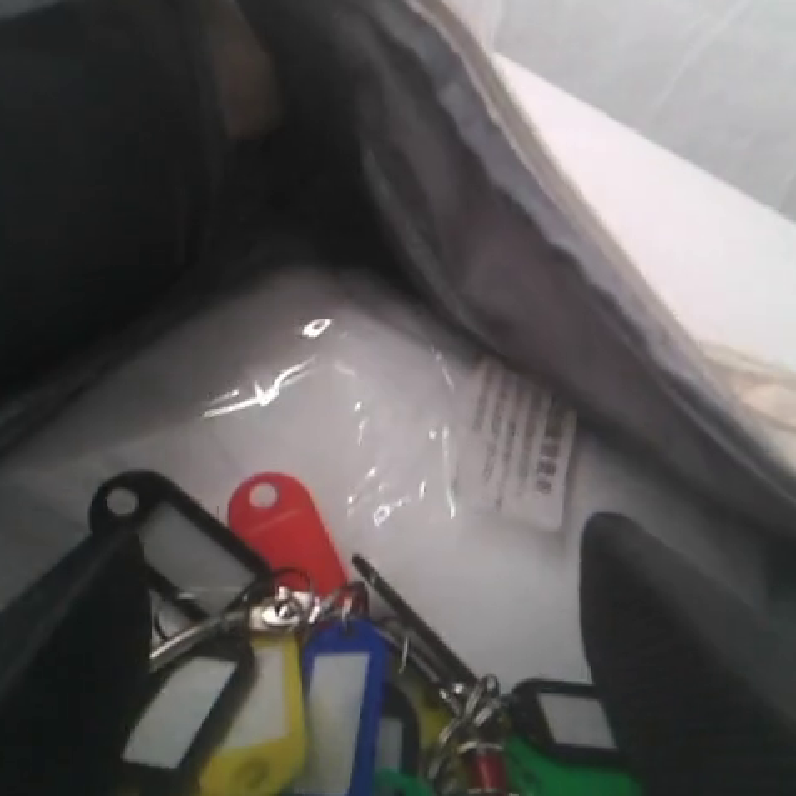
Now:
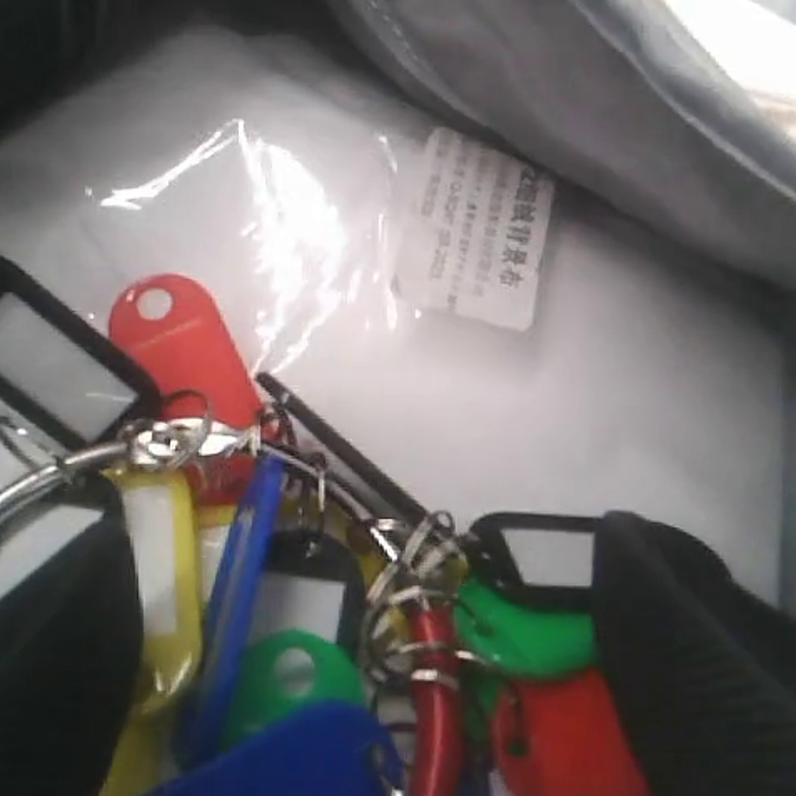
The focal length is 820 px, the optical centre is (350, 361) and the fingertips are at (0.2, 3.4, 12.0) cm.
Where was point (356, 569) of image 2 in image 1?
[411, 710]
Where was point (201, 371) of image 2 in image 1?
[300, 551]
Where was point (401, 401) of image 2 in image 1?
[454, 579]
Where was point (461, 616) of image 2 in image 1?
[511, 766]
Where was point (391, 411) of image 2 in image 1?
[445, 588]
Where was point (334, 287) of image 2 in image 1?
[404, 486]
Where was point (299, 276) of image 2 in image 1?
[376, 475]
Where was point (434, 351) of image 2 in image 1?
[485, 541]
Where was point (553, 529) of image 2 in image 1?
[576, 696]
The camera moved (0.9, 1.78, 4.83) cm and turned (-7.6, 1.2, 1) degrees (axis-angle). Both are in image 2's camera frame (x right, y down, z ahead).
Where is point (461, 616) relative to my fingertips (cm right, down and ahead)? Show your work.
Match in image 1: (511, 766)
Lens distortion: too large to triangulate
Depth ~ 13.7 cm
Right of the camera = (x - centre x) * depth / focal length = (461 - 350) * 13.7 / 820 = 1.9 cm
Down from the camera = (y - centre y) * depth / focal length = (616 - 361) * 13.7 / 820 = 4.3 cm
From the fingertips = (right, down, depth) - fingertips = (1.9, 4.3, 13.7) - (0.2, 3.4, 12.0) = (1.7, 0.9, 1.7) cm
Would closing now pinch that exact spot? maybe
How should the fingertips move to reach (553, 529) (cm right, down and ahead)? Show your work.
Match in image 1: (576, 696)
Lens distortion: too large to triangulate
Depth ~ 14.8 cm
Right of the camera = (x - centre x) * depth / focal length = (553 - 350) * 14.8 / 820 = 3.7 cm
Down from the camera = (y - centre y) * depth / focal length = (529 - 361) * 14.8 / 820 = 3.0 cm
From the fingertips = (right, down, depth) - fingertips = (3.7, 3.0, 14.8) - (0.2, 3.4, 12.0) = (3.5, -0.4, 2.8) cm
Would closing now pinch that exact spot? no
